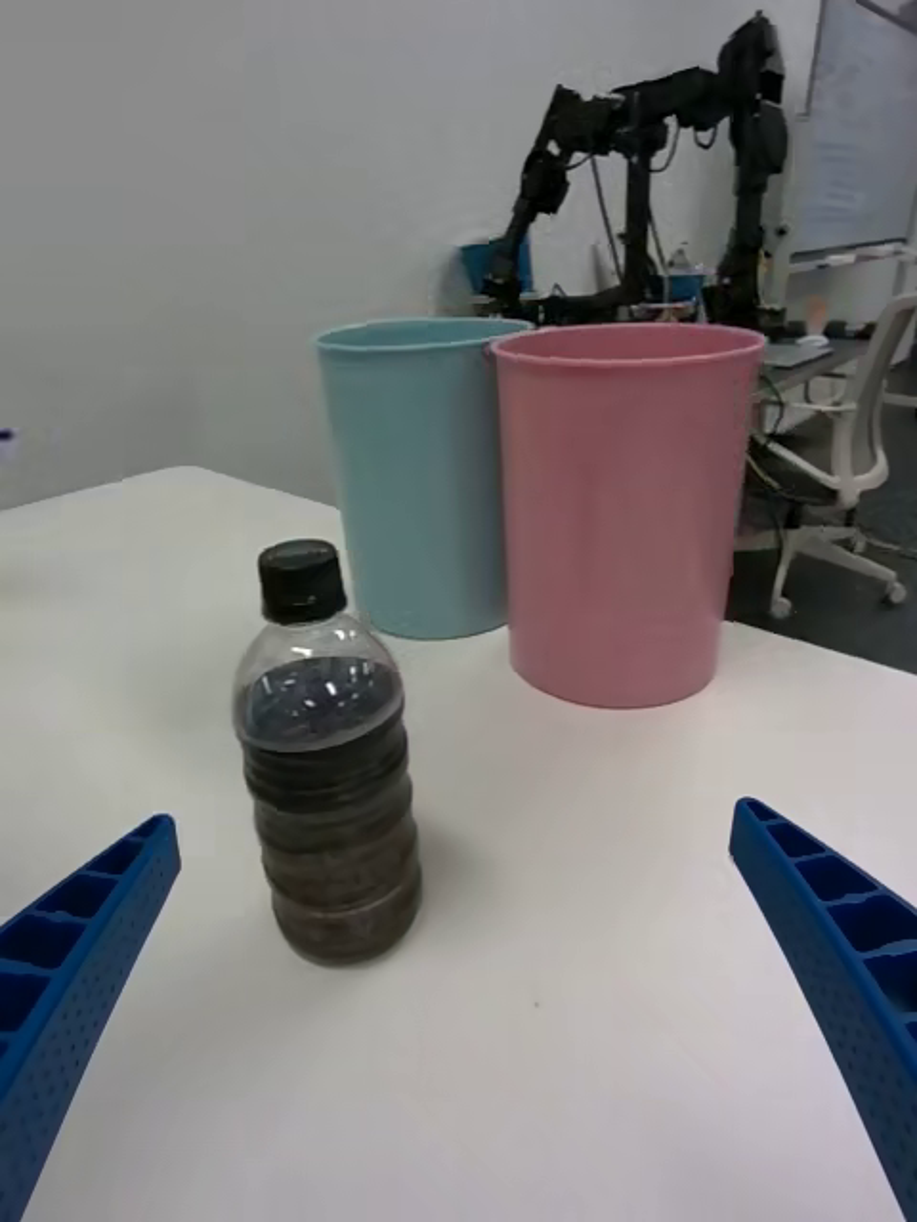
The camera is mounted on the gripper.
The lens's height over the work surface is 28.5 centimeters.
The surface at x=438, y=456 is 14.5 centimeters above the work surface.
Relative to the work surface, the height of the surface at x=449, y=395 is 18.6 centimeters.
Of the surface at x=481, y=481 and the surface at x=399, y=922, the surface at x=481, y=481 is higher.
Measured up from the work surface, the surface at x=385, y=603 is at 2.6 centimeters.
